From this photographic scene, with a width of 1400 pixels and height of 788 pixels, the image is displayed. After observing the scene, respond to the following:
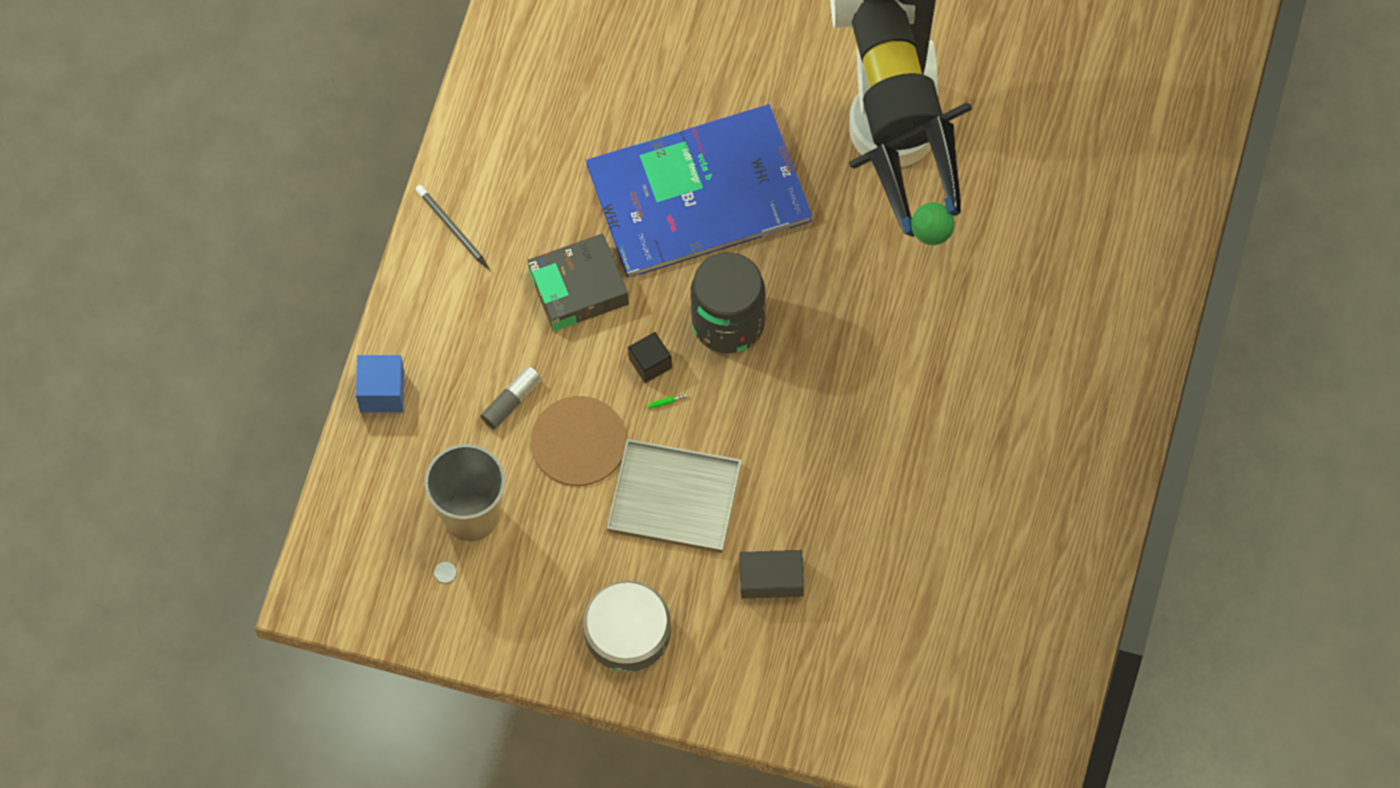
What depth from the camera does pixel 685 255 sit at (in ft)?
12.903

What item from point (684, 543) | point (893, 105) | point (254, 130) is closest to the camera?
point (893, 105)

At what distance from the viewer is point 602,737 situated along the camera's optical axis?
438.7 cm

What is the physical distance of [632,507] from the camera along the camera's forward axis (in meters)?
3.837

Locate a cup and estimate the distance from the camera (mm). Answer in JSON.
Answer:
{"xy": [466, 490], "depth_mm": 3842}

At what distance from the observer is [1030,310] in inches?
154.27

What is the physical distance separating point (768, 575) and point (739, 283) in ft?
0.958

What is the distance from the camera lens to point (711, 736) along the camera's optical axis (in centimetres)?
374.7

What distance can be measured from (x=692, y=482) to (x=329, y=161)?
39.66 inches

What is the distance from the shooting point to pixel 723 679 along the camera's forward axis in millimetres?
3769

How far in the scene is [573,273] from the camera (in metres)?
3.907

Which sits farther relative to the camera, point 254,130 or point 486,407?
point 254,130

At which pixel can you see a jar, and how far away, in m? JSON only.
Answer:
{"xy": [728, 303], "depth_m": 3.821}

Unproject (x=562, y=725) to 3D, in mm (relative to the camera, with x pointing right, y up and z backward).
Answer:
(-156, -376, -4393)

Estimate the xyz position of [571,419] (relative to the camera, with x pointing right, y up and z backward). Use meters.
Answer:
(-0.129, -0.026, -3.874)

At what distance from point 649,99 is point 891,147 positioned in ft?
1.592

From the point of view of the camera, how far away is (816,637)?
3.785 m

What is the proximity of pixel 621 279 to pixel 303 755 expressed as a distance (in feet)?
2.628

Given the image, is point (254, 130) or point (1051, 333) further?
point (254, 130)
